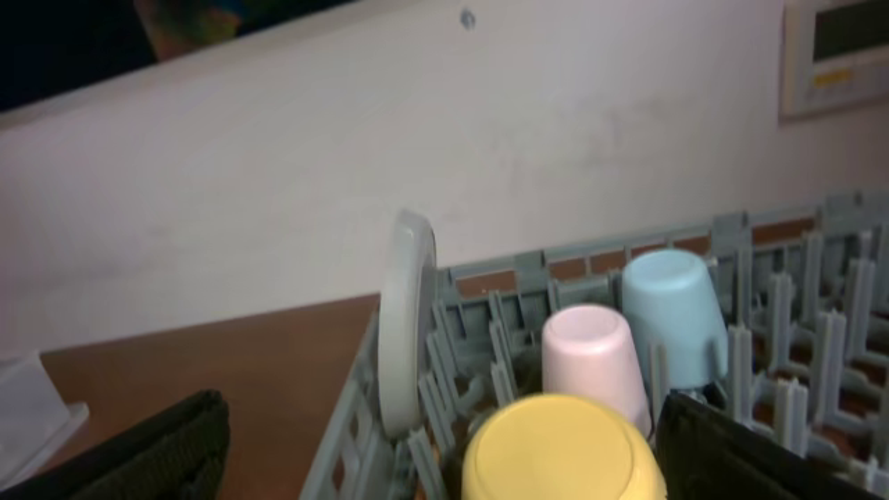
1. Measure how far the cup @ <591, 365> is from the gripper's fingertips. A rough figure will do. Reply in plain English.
The separation between the fingertips and the cup @ <591, 365> measures 22 cm.
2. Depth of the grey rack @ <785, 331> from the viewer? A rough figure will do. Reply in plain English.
From the lens, the grey rack is about 34 cm away.
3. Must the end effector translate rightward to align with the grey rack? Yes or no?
yes
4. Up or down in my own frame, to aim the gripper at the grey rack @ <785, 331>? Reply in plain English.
In the tool frame, the vertical direction toward the grey rack @ <785, 331> is down.
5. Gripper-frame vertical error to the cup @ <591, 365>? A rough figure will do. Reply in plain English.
The gripper's vertical error to the cup @ <591, 365>, expressed in its own frame, is 12 cm down.
